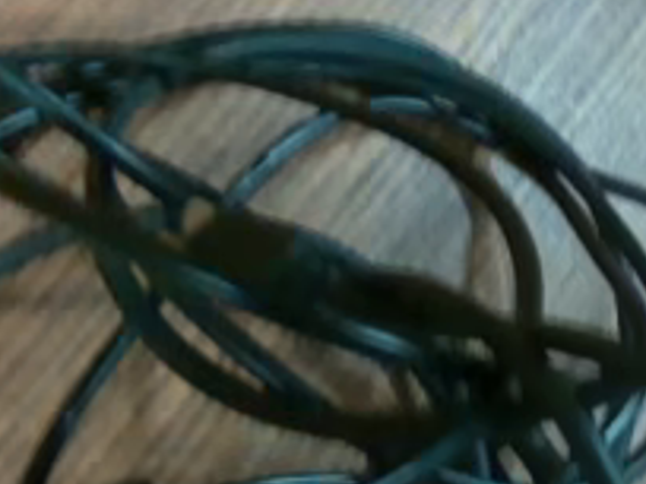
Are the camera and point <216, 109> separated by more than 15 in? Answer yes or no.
No

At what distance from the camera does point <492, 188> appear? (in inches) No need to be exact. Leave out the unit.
8

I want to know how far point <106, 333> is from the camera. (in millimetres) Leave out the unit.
179

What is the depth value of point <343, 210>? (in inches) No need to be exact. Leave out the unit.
8

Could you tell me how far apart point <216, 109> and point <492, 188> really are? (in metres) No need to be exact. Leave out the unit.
0.05

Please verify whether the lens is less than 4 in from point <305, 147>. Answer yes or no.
No

